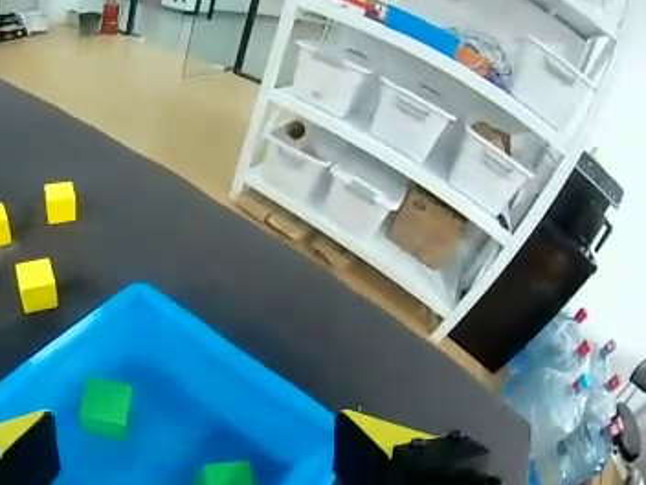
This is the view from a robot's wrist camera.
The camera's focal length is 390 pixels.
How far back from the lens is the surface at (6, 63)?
2.07 meters

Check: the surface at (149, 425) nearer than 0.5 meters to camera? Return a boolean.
true

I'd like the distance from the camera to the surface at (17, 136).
0.41 meters

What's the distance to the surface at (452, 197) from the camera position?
1.33 meters

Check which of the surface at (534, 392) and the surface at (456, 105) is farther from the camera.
the surface at (456, 105)

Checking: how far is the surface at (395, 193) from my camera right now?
1.50 meters

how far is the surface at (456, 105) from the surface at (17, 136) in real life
1.62 meters

